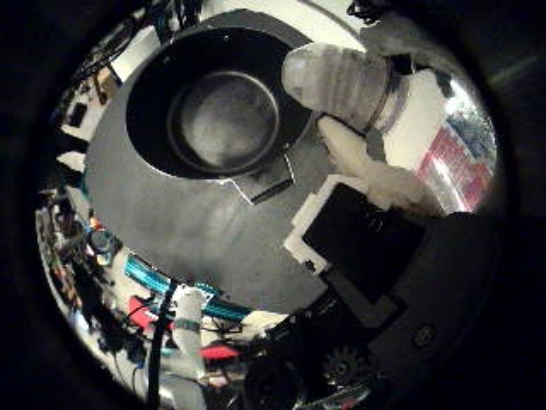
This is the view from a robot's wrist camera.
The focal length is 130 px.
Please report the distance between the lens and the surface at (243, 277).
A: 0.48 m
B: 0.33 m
B
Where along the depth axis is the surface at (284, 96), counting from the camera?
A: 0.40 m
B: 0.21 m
B
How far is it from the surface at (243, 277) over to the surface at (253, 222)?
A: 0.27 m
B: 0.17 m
B
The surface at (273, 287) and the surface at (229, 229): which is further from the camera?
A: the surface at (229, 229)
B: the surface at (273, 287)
B
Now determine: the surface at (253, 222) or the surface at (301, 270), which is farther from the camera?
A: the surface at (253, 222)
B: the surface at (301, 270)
B
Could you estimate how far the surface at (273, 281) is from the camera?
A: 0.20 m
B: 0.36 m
B
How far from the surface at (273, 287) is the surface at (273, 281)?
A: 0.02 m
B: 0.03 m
B
